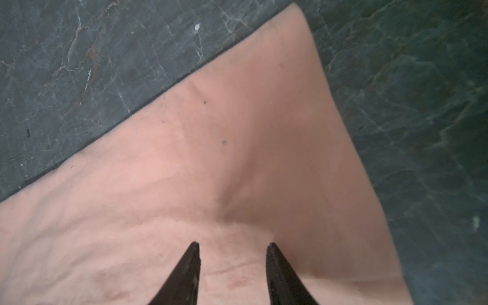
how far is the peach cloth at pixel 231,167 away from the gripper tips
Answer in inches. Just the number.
1.8
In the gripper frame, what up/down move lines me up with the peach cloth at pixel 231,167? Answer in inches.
1.1 up
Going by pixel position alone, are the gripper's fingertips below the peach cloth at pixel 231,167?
yes
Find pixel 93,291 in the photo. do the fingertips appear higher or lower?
higher
